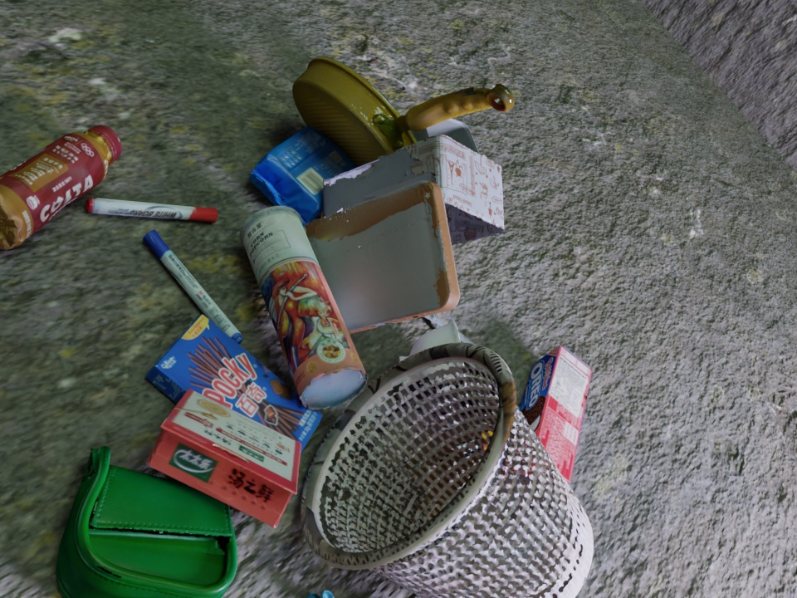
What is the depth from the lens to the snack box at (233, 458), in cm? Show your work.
Edge pixels: (161, 424), (297, 489)
Actual span across the line of sight: about 12.1 cm
Span in the image = sqrt((297 - 161)^2 + (489 - 424)^2) = 151 px
Focal length: about 760 px
Distance = focal length * actual span / span in the image = 760 * 12.1 / 151 = 60.9 cm
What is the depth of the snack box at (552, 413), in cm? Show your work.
Edge pixels: (581, 360), (560, 472)
Actual span across the line of sight: about 13.9 cm
Span in the image = sqrt((581 - 560)^2 + (472 - 360)^2) = 114 px
Distance = focal length * actual span / span in the image = 760 * 13.9 / 114 = 92.7 cm
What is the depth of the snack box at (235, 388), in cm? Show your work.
Edge pixels: (175, 342), (302, 449)
Actual span across the line of sight: about 15.6 cm
Span in the image = sqrt((302 - 175)^2 + (449 - 342)^2) = 166 px
Distance = focal length * actual span / span in the image = 760 * 15.6 / 166 = 71.4 cm
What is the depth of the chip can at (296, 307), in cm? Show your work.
Edge pixels: (259, 210), (341, 404)
Actual span across the line of sight: about 21.5 cm
Span in the image = sqrt((341 - 259)^2 + (404 - 210)^2) = 211 px
Distance = focal length * actual span / span in the image = 760 * 21.5 / 211 = 77.4 cm
